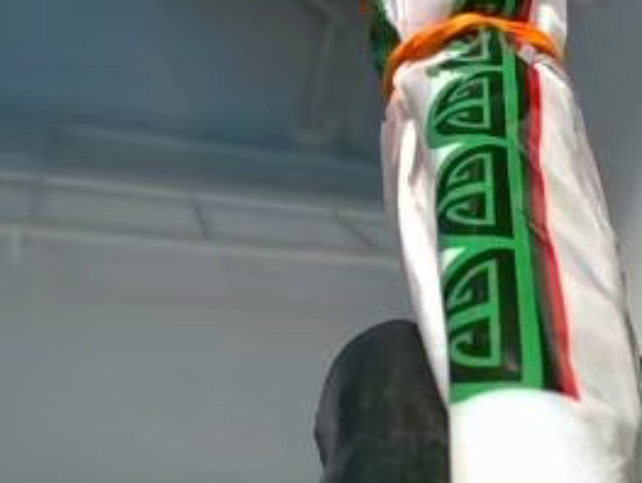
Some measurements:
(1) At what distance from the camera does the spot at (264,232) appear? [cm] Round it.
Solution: Approximately 38 cm
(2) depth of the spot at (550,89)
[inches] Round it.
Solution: Approximately 4 in
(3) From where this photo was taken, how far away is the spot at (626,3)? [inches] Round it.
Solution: Approximately 13 in
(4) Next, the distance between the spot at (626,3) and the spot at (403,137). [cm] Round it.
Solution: Approximately 26 cm
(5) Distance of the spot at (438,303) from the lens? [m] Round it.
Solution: Approximately 0.07 m
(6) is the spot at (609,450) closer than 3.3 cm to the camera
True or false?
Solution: False
